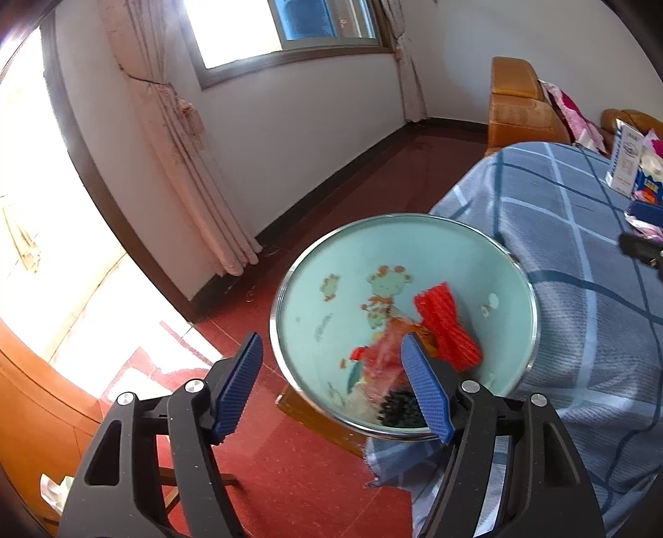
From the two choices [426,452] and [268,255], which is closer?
[426,452]

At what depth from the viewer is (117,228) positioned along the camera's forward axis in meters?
0.66

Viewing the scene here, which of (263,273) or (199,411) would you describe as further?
(263,273)

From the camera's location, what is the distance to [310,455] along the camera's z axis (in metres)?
0.60

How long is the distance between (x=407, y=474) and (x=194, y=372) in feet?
3.00

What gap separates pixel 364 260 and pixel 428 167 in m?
1.68

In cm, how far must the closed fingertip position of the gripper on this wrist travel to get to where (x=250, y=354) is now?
4.8

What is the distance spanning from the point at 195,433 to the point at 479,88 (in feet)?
9.00

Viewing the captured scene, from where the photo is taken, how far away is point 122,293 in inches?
56.76

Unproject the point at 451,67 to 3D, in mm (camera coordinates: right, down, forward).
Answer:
(1114, -1899, 1600)

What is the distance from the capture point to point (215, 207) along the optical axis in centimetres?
84.4

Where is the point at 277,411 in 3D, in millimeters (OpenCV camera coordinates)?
(-175, 446, 718)

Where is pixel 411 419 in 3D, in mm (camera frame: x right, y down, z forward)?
(72, 133, 195)

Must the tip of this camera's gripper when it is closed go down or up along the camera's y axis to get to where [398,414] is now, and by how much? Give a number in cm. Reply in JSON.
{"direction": "down", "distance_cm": 9.8}

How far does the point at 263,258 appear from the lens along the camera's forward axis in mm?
1282

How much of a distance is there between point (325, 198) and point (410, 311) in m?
1.31

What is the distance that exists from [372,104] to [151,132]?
161.0 centimetres

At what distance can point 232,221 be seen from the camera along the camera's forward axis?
35.81 inches

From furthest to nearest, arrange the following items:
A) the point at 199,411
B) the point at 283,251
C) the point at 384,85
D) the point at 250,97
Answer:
the point at 384,85
the point at 283,251
the point at 250,97
the point at 199,411

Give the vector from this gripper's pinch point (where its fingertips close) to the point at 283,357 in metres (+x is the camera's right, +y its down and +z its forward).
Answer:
(-0.035, 0.028, 0.047)

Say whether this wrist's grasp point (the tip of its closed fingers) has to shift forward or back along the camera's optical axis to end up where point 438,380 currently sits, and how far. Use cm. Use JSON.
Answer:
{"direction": "back", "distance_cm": 5.3}

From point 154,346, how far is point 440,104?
9.758 feet

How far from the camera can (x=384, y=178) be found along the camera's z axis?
1639 millimetres

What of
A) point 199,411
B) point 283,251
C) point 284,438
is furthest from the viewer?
point 283,251

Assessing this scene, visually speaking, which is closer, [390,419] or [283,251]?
[390,419]

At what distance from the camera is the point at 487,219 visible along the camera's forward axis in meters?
0.24

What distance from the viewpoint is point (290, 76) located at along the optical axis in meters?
1.02
